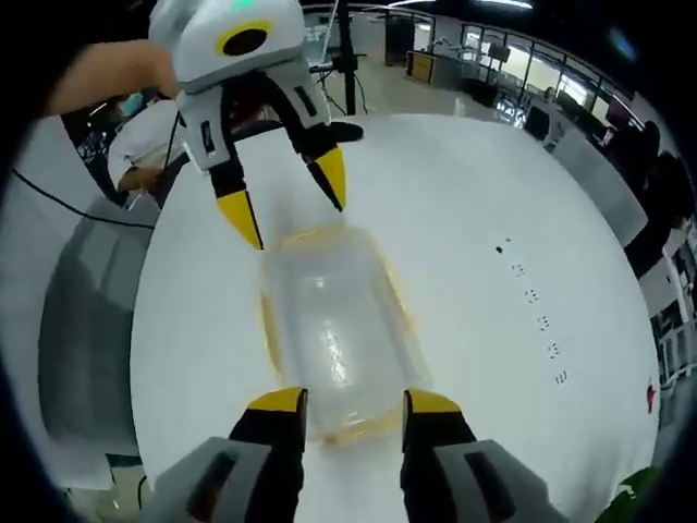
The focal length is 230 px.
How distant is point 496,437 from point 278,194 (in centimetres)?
46.0

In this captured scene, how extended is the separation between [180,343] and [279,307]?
0.153 m

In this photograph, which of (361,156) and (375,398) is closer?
(375,398)

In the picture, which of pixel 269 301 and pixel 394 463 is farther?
pixel 269 301

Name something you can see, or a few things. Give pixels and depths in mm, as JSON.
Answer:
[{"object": "container", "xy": [332, 331], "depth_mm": 241}]

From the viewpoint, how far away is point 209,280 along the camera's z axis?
0.277 meters

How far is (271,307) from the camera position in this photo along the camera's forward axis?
0.256 m

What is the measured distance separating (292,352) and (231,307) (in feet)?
0.326

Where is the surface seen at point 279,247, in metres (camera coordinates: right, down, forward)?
(-0.094, -0.041, 0.297)

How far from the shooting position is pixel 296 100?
11.8 cm

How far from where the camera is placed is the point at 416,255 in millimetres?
282

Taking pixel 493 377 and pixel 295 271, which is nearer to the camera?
pixel 493 377

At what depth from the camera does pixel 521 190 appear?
356 millimetres

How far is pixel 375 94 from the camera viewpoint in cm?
240.2

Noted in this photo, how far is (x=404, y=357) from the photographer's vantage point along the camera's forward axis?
224 mm

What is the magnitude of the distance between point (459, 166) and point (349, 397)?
1.460 ft

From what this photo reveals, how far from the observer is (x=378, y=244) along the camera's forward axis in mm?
292

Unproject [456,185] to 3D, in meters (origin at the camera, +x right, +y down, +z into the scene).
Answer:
(0.190, -0.164, 0.351)
